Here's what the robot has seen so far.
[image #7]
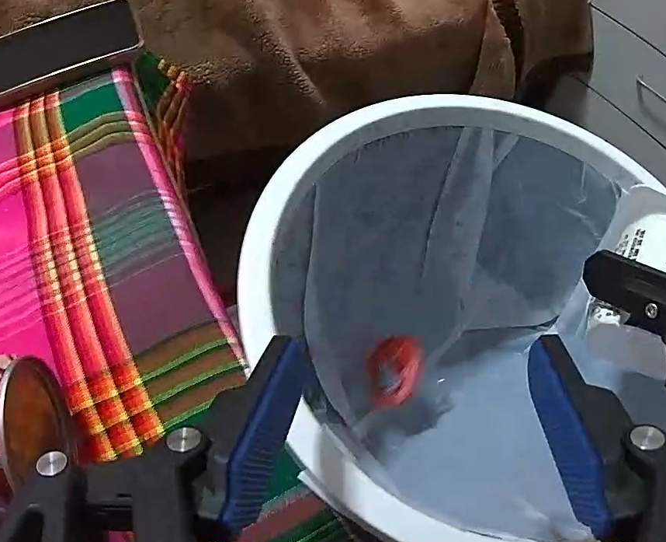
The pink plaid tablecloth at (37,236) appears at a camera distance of 18.6 cm.
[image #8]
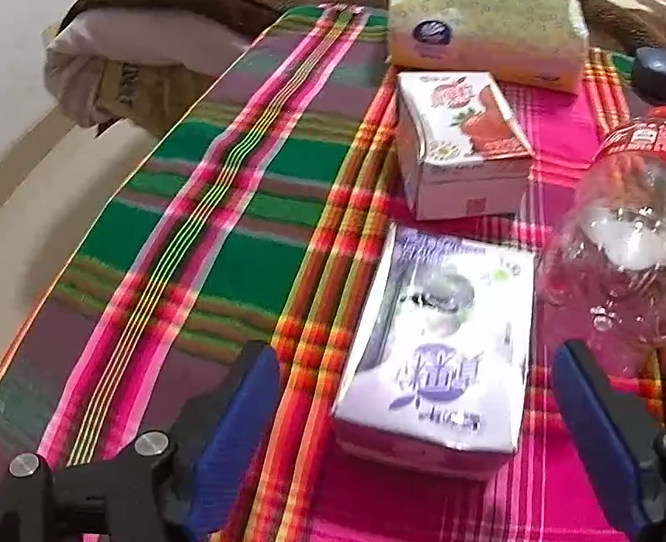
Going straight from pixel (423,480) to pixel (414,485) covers 0.4 cm.
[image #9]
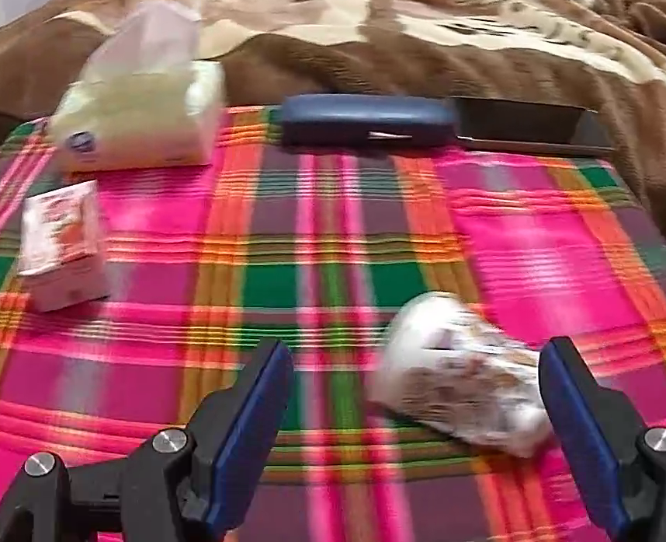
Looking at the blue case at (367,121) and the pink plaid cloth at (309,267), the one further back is the blue case.
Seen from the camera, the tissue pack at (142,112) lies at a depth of 33.4 cm.
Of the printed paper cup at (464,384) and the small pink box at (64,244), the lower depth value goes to the printed paper cup.
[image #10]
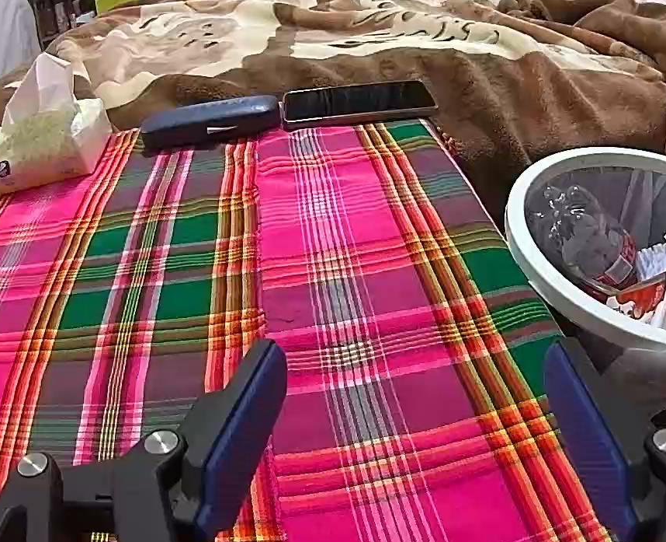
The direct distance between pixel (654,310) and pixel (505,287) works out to 9.7 cm.
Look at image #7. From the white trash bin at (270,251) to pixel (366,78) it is 43.8 cm.
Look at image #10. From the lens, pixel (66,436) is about 22.0 cm away.
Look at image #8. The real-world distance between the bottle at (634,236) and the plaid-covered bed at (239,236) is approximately 16.1 cm.
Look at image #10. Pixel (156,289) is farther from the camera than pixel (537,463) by 11.9 cm.
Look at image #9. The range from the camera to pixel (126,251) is 30.0 cm.
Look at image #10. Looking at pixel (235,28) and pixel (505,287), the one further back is pixel (235,28).
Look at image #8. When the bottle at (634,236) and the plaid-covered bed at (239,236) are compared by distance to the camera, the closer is the bottle.
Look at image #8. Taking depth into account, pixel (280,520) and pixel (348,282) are 9.7 cm apart.
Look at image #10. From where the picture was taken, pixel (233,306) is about 28.4 cm away.
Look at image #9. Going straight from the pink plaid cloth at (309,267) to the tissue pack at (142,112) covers 18.3 cm.
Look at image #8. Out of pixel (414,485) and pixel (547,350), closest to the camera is pixel (414,485).
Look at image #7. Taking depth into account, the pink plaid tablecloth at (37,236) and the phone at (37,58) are 14.6 cm apart.
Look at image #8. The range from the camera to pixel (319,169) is 24.0 cm.
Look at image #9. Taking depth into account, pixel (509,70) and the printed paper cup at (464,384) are 53.3 cm apart.
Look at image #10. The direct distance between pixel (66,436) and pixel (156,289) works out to 11.7 cm.
